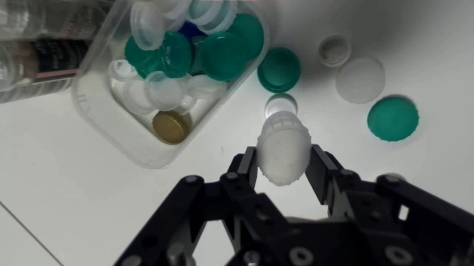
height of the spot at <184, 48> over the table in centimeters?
It's 2.9 centimetres up.
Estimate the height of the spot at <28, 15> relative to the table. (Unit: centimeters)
It's 11.1 centimetres up.
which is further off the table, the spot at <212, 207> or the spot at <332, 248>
The spot at <332, 248> is higher.
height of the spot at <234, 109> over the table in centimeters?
Its height is 0.0 centimetres.
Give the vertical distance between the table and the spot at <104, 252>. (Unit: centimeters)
Its height is 0.0 centimetres.
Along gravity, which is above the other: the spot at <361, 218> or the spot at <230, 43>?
It's the spot at <361, 218>.
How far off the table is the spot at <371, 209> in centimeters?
Its height is 16.4 centimetres.
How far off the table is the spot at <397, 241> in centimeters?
It's 18.2 centimetres up.
